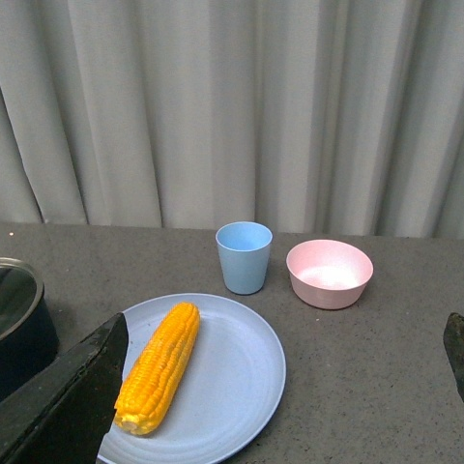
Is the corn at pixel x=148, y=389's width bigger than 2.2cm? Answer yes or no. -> Yes.
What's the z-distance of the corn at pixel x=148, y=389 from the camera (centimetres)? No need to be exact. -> The corn at pixel x=148, y=389 sits about 36cm away.
